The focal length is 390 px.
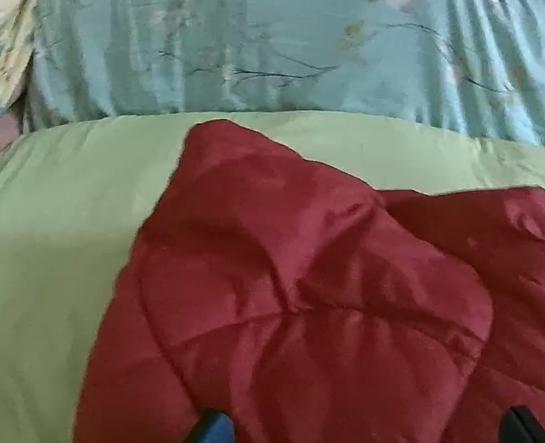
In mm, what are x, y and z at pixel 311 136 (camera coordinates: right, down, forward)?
(55, -129, 590)

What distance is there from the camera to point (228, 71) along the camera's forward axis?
0.60m

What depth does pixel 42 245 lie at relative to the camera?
418 mm

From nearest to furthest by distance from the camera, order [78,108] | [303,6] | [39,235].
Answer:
[39,235] < [303,6] < [78,108]

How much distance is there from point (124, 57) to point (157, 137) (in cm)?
17.4

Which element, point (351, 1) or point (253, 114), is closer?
point (351, 1)

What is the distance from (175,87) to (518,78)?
55.7 cm

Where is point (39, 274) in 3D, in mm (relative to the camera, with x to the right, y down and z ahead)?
(-264, 44, 384)

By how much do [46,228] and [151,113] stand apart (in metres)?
0.30

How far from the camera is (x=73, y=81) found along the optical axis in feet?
2.11

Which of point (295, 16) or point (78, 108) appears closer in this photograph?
point (295, 16)

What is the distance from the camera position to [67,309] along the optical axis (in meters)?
0.35

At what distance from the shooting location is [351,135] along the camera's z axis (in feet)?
1.95

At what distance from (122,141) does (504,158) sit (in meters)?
0.62

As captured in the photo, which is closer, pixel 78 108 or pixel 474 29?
pixel 474 29

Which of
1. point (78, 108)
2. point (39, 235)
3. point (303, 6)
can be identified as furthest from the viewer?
point (78, 108)

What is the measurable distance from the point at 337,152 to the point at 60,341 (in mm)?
428

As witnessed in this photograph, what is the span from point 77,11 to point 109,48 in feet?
0.36

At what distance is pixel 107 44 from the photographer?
603 mm

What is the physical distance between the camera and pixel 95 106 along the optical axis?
2.179 ft

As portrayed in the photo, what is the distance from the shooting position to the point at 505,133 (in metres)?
0.57

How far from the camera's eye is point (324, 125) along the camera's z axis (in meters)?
0.61

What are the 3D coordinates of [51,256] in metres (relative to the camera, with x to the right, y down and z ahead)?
(-0.258, 0.028, 0.405)
